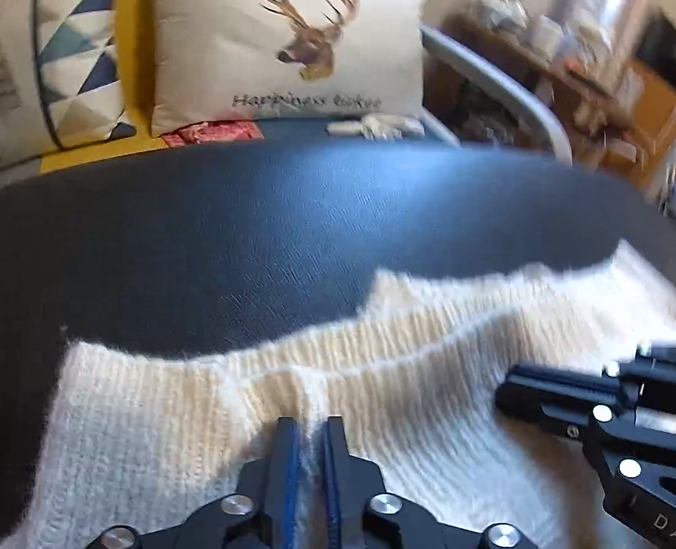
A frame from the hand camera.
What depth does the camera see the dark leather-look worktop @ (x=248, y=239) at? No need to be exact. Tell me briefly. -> 0.19 metres.
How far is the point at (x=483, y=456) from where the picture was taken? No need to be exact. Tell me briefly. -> 0.12 metres from the camera.
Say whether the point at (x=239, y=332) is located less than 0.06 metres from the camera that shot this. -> No.
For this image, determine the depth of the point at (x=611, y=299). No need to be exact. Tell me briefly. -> Roughly 0.21 metres from the viewpoint.
